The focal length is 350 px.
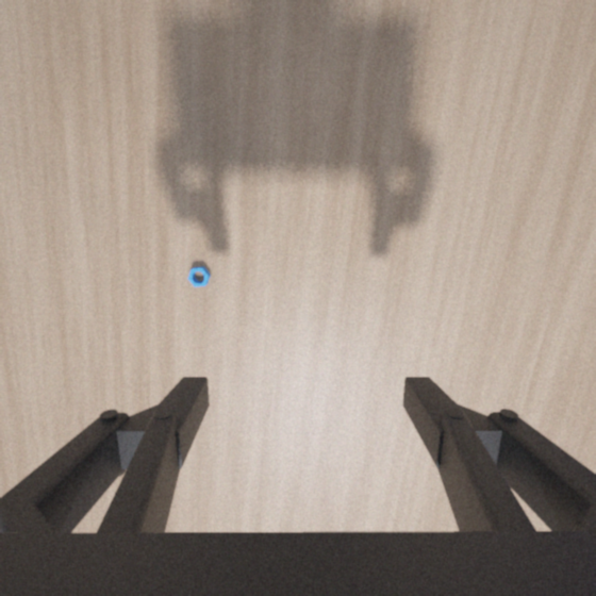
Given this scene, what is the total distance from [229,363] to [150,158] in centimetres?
11.5

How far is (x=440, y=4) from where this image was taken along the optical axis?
155 millimetres

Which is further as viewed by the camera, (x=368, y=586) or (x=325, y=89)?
(x=325, y=89)

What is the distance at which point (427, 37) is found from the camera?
0.519 ft

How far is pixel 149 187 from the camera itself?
0.18 m

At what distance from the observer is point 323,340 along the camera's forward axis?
19.6 cm

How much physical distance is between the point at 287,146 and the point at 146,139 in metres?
0.07

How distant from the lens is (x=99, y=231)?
0.18 m

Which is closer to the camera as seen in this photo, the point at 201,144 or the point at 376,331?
the point at 201,144

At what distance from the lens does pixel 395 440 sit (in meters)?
0.21

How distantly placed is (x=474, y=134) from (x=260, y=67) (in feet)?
0.35

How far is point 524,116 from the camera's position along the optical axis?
0.17 m

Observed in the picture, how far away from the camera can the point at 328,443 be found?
0.21 meters

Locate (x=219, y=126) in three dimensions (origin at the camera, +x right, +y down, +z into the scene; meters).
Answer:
(-0.038, -0.083, 0.169)

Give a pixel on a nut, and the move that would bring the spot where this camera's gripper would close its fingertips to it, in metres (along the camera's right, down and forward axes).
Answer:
(195,280), offset (-0.058, -0.043, 0.059)

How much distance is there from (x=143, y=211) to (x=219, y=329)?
0.07m

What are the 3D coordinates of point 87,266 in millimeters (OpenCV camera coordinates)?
(-112, -17, 187)

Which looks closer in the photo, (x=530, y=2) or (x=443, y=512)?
(x=530, y=2)
